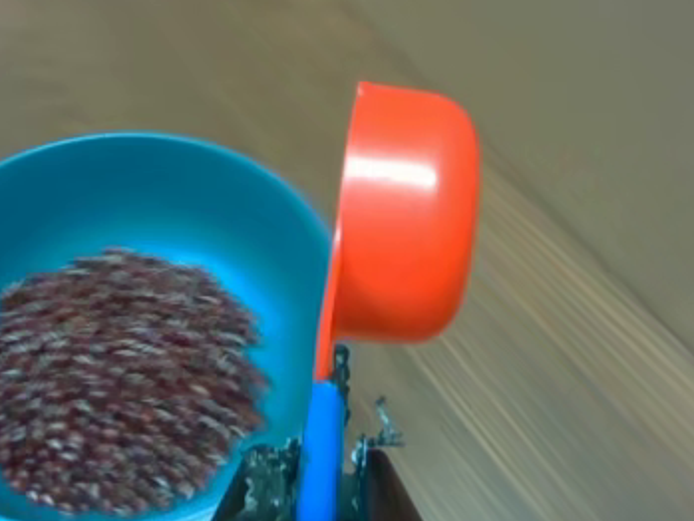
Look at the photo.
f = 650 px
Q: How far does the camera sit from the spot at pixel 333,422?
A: Around 8.8 cm.
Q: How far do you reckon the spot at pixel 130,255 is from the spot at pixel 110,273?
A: Around 1.4 cm.
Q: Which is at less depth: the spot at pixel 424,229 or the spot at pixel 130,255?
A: The spot at pixel 424,229.
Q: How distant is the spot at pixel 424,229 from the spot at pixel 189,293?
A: Around 21.2 cm.
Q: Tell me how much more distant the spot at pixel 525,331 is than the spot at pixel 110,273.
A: Around 8.6 cm.
